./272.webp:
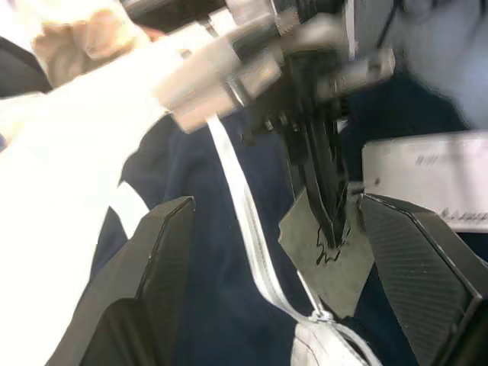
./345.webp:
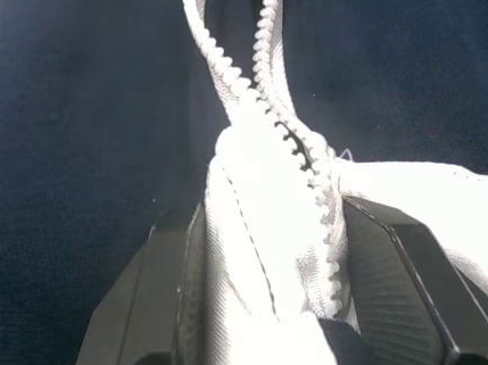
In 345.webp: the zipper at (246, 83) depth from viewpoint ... 0.098 m.
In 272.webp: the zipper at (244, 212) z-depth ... 0.210 m.
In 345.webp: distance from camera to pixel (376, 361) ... 0.072 m.
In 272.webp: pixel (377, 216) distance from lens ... 0.093 m.
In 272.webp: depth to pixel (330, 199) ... 0.163 m.
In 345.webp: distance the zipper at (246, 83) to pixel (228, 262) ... 0.039 m.
